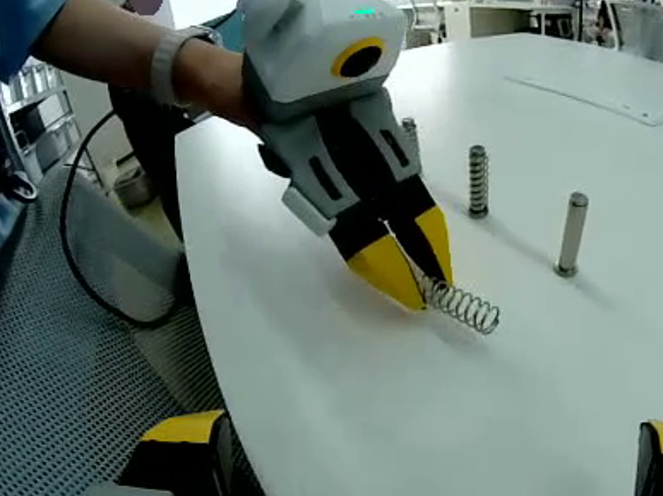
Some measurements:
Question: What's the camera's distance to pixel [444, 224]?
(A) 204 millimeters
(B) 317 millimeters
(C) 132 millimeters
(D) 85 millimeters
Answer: A

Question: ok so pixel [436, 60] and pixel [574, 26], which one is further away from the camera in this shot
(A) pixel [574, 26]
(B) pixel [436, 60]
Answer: A

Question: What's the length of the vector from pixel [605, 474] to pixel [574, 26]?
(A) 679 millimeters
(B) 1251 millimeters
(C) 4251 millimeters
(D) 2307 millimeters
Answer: C

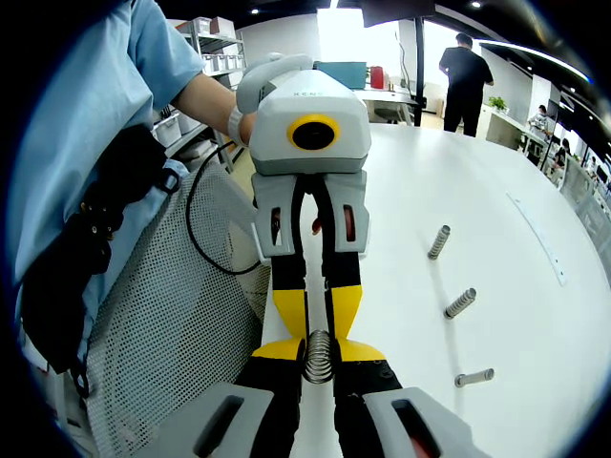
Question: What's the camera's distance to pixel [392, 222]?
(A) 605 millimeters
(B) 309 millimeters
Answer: B

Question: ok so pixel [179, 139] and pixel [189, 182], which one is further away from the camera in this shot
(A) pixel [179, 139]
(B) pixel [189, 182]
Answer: A

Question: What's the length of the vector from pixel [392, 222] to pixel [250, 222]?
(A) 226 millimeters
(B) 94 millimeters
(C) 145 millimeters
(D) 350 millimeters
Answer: A

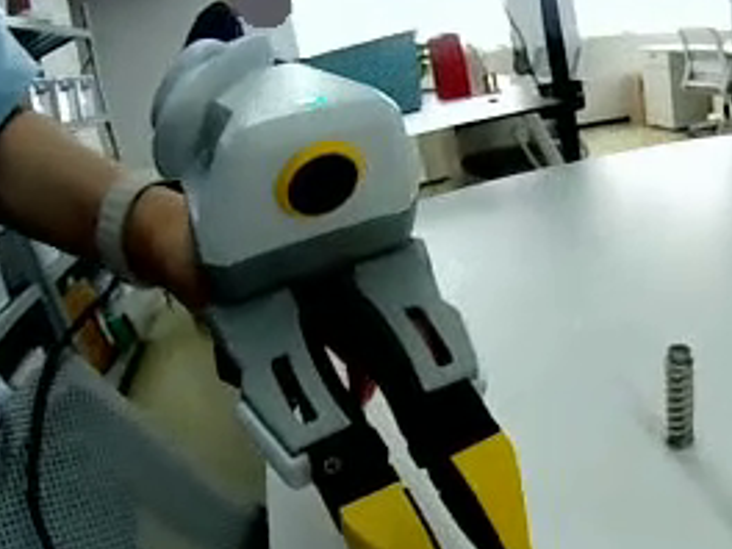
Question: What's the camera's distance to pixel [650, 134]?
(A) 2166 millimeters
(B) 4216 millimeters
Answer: B

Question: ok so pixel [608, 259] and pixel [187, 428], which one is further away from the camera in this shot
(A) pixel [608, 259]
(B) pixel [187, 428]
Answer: B

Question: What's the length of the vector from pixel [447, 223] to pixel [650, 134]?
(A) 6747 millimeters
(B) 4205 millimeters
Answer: B

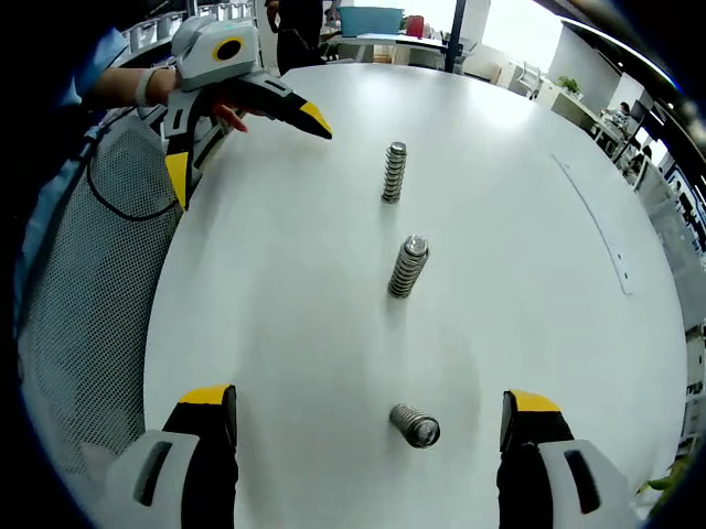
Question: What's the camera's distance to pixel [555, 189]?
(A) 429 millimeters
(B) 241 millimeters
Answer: B

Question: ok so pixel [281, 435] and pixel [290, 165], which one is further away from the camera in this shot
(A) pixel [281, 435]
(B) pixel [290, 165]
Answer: B

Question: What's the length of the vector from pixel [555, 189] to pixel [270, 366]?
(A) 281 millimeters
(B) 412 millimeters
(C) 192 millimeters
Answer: B

